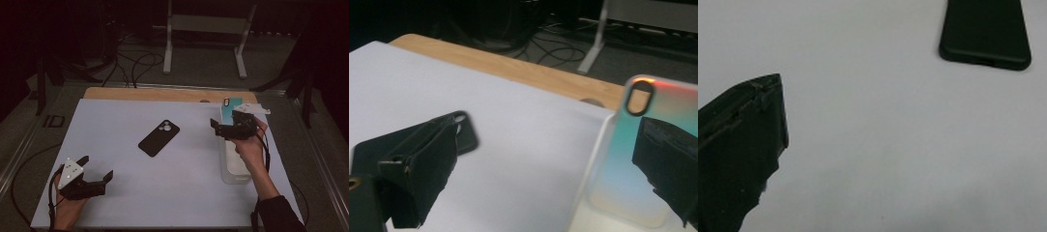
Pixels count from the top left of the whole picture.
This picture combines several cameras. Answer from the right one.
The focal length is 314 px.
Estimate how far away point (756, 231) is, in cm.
15.2
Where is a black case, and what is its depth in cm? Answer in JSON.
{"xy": [982, 22], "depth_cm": 29.6}
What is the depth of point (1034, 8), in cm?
34.6
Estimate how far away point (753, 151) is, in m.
0.072
